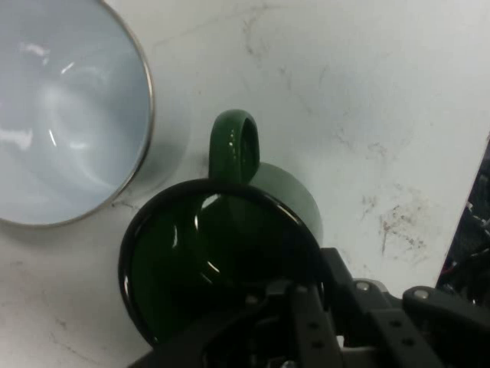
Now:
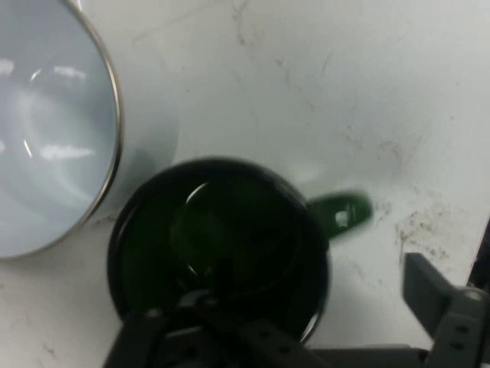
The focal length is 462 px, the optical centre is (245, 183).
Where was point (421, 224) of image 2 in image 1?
[402, 216]
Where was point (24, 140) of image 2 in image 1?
[50, 130]
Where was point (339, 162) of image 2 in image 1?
[332, 160]
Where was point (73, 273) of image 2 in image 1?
[88, 253]
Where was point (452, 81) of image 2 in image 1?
[431, 93]
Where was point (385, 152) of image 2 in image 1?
[372, 153]
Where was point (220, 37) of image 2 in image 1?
[231, 46]
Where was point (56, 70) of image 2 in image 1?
[83, 68]
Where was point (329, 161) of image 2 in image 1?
[323, 159]
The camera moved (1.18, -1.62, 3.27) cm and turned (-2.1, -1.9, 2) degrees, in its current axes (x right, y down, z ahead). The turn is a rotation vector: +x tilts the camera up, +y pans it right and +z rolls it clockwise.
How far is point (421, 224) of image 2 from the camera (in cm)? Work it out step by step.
Same point in image 1: (402, 216)
Lens distortion: small
With the camera's turn undone = (402, 216) rotated by (2.1, 1.9, -2) degrees = (420, 193)
Shift in y = 193 - 224 = -31 px
Pixels from centre = 193 - 183 = 10 px
Depth = (focal length * move down - pixels from centre * move ahead) / shift = (462 * (-1.62) - 10 * 3.27) / (-31) = (-748.44 - 32.7) / (-31) = -781.14 / (-31) = 25.2 cm
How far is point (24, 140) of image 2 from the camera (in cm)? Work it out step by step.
Same point in image 1: (50, 130)
Lens distortion: small
With the camera's turn undone = (50, 130) rotated by (2.1, 1.9, -2) degrees = (65, 120)
Shift in x = 65 - 24 = 41 px
Pixels from centre = 65 - 245 = -180 px
Depth = (focal length * move right - pixels from centre * move ahead) / shift = (462 * 1.18 - (-180) * 3.27) / 41 = (545.16 - (-588.6)) / 41 = 1133.76 / 41 = 27.7 cm
